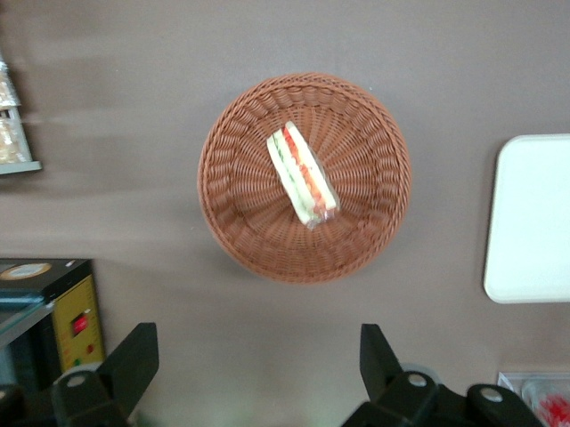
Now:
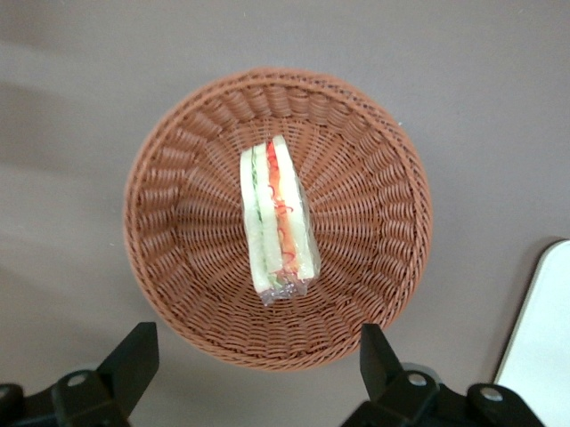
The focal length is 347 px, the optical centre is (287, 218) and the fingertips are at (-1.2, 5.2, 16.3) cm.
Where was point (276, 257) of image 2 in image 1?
[309, 199]
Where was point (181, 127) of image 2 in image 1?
[223, 134]
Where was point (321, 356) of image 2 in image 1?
[355, 264]
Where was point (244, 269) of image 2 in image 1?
[287, 221]
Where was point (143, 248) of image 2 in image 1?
[218, 222]
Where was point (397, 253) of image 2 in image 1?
[390, 180]
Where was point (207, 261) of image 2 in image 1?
[261, 222]
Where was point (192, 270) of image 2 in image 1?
[252, 231]
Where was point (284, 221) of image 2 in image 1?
[308, 176]
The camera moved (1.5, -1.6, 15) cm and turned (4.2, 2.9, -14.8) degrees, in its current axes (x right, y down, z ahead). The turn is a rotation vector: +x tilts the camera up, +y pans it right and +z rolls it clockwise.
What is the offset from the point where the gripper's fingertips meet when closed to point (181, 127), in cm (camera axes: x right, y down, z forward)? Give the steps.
In image 1: (223, 134)
Lens distortion: small
Corrected for the turn = (223, 134) rotated by (-4.2, -2.9, 14.8) degrees = (226, 144)
Shift in x = 226 - 181 = 45 px
Pixels from centre = 226 - 287 = -61 px
Depth = (focal length * move right - pixels from centre * move ahead) / shift = (347 * 1.5 - (-61) * 15) / 45 = (520.5 - (-915)) / 45 = 1435.5 / 45 = 31.9 cm
Right of the camera = (x - centre x) * depth / focal length = (181 - 287) * 31.9 / 347 = -9.7 cm
Down from the camera = (y - centre y) * depth / focal length = (127 - 218) * 31.9 / 347 = -8.4 cm
Offset = (right, down, depth) - fingertips = (-9.7, -8.4, 31.9) - (-1.2, 5.2, 16.3) = (-8.5, -13.6, 15.6) cm
Between the fingers? no
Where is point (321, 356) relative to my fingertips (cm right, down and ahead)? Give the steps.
In image 1: (355, 264)
Lens distortion: small
Corrected for the turn = (355, 264) rotated by (-4.2, -2.9, 14.8) degrees = (321, 303)
Shift in y = 303 - 356 = -53 px
Pixels from centre = 303 - 218 = 85 px
Depth = (focal length * move down - pixels from centre * move ahead) / shift = (347 * (-1.6) - 85 * 15) / (-53) = (-555.2 - 1275) / (-53) = -1830.2 / (-53) = 34.5 cm
Right of the camera = (x - centre x) * depth / focal length = (321 - 287) * 34.5 / 347 = 3.4 cm
Down from the camera = (y - centre y) * depth / focal length = (356 - 218) * 34.5 / 347 = 13.7 cm
Offset = (right, down, depth) - fingertips = (3.4, 13.7, 34.5) - (-1.2, 5.2, 16.3) = (4.6, 8.5, 18.2) cm
Between the fingers? no
